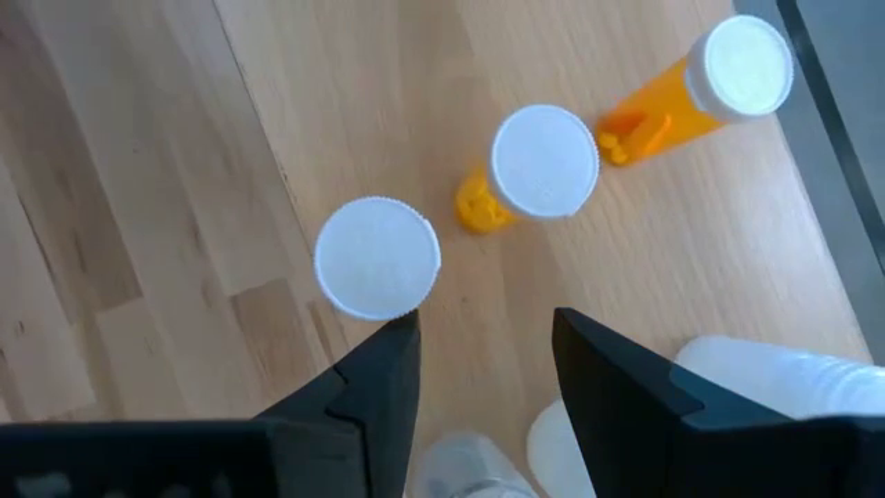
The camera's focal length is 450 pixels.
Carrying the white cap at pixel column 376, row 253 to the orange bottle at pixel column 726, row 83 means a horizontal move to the right in the frame.
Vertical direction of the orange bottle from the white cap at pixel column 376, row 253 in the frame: up
